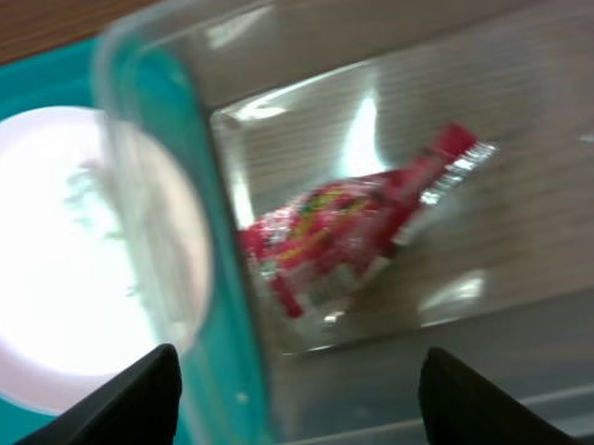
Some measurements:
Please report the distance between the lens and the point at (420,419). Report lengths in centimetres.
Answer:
The depth is 23.5 centimetres.
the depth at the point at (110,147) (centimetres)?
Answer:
Maybe 15.8 centimetres.
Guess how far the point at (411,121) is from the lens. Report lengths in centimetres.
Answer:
23.0 centimetres or so.
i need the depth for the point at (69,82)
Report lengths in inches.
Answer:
I'd estimate 9.7 inches.
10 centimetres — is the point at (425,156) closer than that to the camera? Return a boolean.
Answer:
false
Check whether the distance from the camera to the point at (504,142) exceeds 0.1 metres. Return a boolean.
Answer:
true
